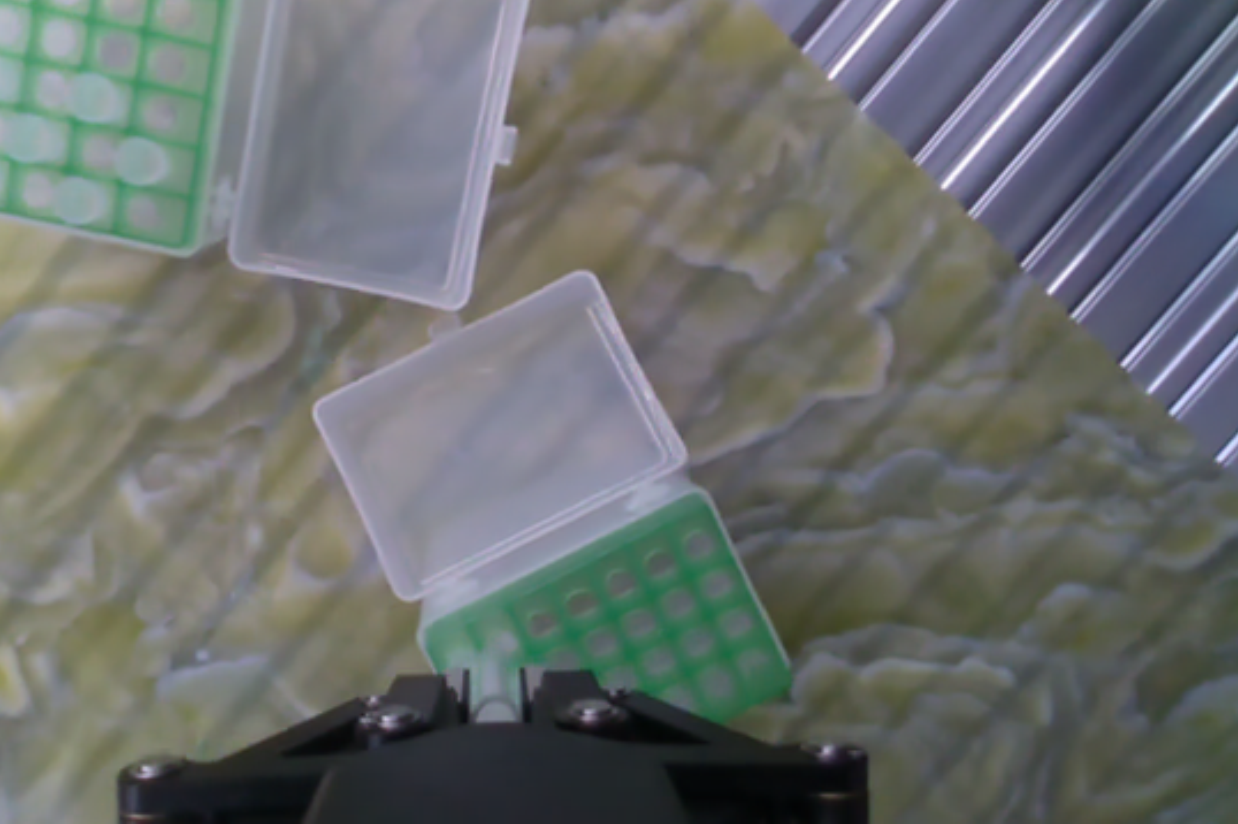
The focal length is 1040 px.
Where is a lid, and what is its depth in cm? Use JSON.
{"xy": [380, 134], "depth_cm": 49.2}
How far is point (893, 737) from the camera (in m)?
0.571
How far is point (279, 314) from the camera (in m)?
0.502
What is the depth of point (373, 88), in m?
0.488
